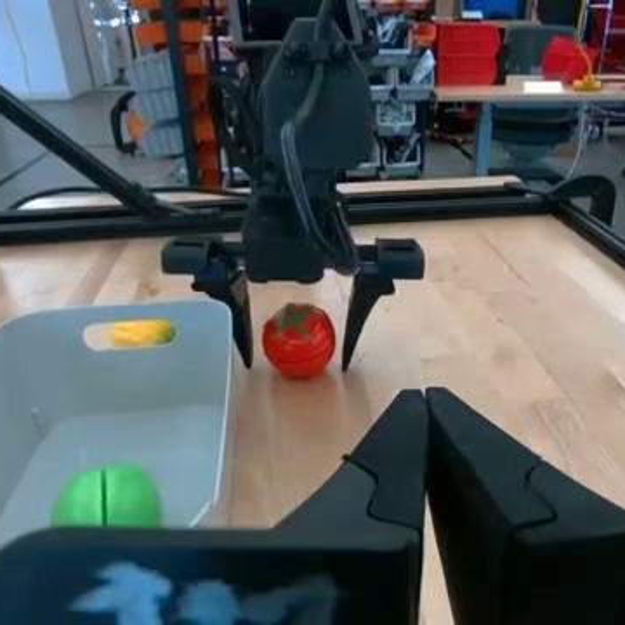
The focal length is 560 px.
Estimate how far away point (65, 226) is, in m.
0.638
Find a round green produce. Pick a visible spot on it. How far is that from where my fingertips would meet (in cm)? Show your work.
Where the fingertips would meet: pixel (421, 410), depth ≈ 10.9 cm
Round green produce: pixel (108, 497), depth ≈ 25.7 cm
Forward = object depth − fingertip depth = 25.7 − 10.9 = 14.8 cm
Right of the fingertips ≈ -13.0 cm
Down from the fingertips ≈ 6.6 cm
Total distance = √(forward² + right² + down²) = √(14.8² + (-13.0)² + 6.6²) = 20.8 cm
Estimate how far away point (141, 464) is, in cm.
33.4
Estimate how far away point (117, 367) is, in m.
0.364
